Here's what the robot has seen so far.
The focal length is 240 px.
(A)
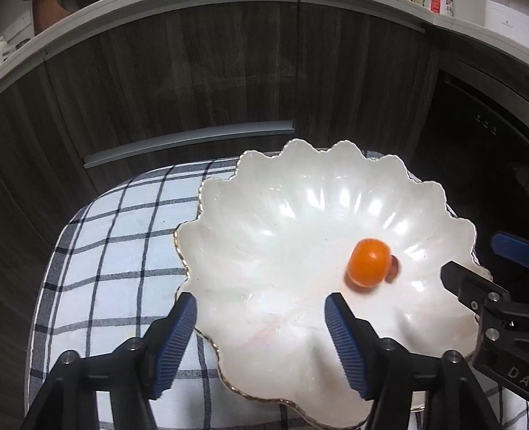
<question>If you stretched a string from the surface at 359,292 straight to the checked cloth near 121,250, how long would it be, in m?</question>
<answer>0.266</answer>
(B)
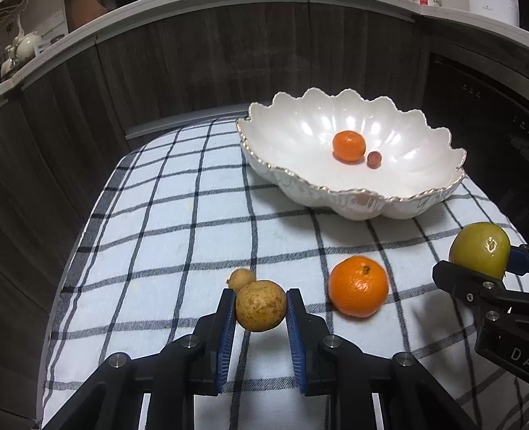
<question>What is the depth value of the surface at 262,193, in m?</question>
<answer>0.278</answer>
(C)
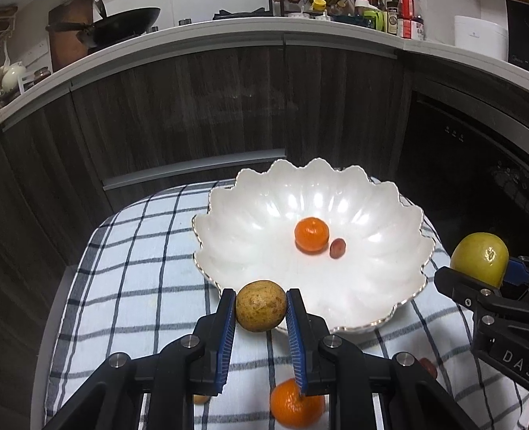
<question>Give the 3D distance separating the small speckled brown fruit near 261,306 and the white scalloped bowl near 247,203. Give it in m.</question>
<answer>0.258</answer>
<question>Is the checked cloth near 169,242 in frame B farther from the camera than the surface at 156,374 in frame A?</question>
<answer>Yes</answer>
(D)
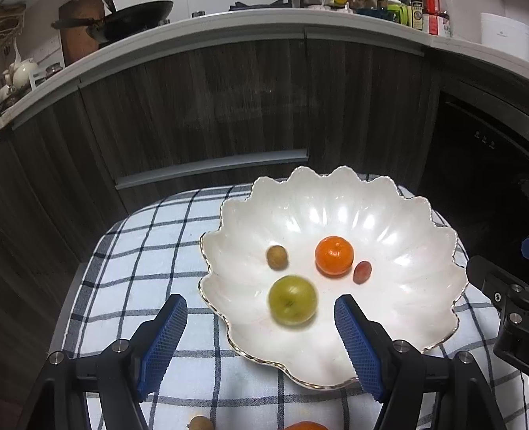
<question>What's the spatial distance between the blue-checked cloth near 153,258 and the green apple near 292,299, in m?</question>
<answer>0.210</answer>
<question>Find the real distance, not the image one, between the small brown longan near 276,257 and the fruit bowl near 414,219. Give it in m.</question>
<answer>0.186</answer>
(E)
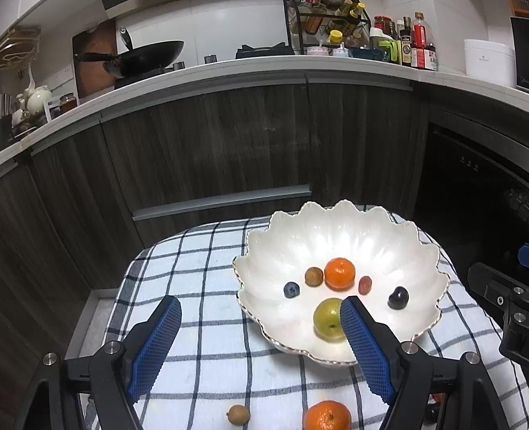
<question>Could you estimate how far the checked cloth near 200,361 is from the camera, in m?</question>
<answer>0.250</answer>
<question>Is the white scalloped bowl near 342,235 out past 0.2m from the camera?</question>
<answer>Yes</answer>
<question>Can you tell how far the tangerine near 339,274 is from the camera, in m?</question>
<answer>0.312</answer>
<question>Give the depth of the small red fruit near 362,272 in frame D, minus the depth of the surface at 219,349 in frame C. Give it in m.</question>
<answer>0.184</answer>
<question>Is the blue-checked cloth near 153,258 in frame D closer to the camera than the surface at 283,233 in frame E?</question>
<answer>Yes</answer>
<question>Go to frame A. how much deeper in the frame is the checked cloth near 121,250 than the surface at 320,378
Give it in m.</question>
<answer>0.098</answer>
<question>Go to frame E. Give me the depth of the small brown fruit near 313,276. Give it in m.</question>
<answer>0.328</answer>
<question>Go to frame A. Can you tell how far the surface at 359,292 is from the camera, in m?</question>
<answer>0.212</answer>
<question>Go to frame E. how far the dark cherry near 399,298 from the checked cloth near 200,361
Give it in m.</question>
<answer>0.267</answer>
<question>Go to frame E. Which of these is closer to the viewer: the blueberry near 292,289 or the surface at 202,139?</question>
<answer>blueberry near 292,289</answer>
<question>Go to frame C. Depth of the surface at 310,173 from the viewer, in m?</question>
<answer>0.380</answer>
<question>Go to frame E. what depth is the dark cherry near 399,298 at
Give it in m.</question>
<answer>0.271</answer>
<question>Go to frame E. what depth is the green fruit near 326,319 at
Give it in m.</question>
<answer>0.244</answer>
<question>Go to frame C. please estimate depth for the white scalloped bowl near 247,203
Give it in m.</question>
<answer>0.355</answer>
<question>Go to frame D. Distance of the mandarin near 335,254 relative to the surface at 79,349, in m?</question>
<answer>0.334</answer>
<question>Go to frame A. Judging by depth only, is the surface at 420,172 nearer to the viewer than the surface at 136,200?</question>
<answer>No</answer>
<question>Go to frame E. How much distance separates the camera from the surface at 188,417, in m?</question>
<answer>0.185</answer>
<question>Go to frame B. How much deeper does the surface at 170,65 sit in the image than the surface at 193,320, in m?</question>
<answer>0.373</answer>
